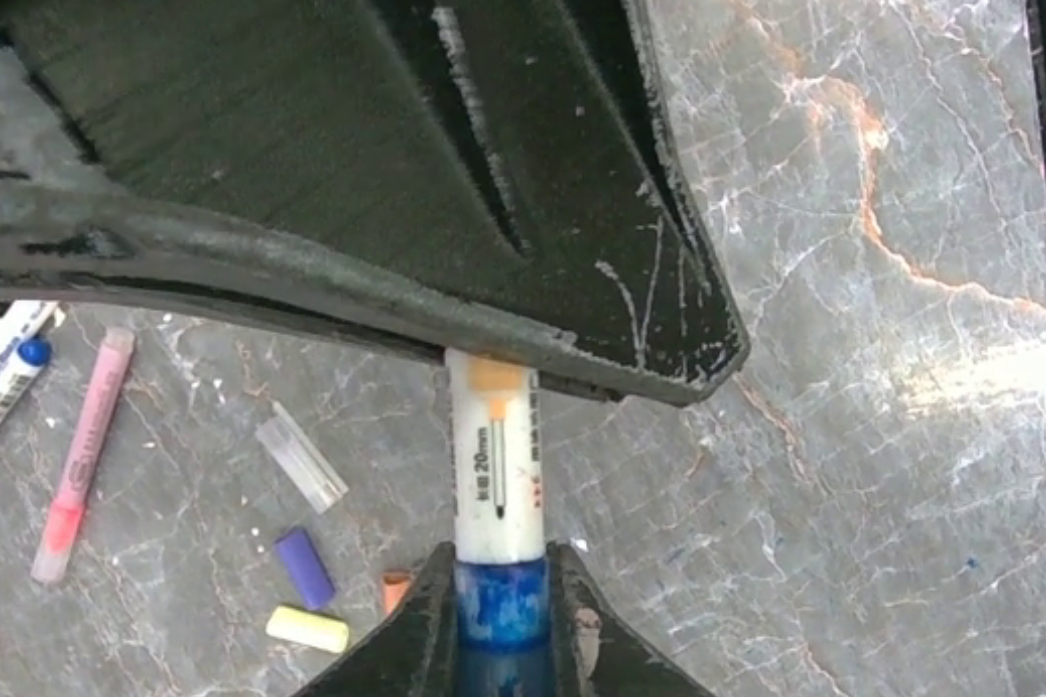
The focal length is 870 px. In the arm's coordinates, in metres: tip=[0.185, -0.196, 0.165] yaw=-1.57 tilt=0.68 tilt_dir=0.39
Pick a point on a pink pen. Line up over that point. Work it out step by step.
Pink pen: pixel (117, 343)
Where the gripper would land: (648, 391)
Gap right in the picture ≈ -0.205 m
Gap up in the picture ≈ 0.011 m
Picture right, in the arm's axes = (cos(yaw), sin(yaw)) = (cos(-1.57), sin(-1.57)) = (0.001, -1.000)
Picture up, in the arm's axes = (-sin(yaw), cos(yaw)) = (1.000, 0.001)
Move = gap right * picture right + gap up * picture up = -0.205 * (0.001, -1.000) + 0.011 * (1.000, 0.001) = (0.011, 0.205) m
New position = tip + move = (0.185, -0.196) + (0.011, 0.205) = (0.196, 0.009) m
Distance to move = sqrt(0.011^2 + 0.205^2) = 0.205 m
Already lined up (within 0.02 m)? 0.205 >= 0.02, so no
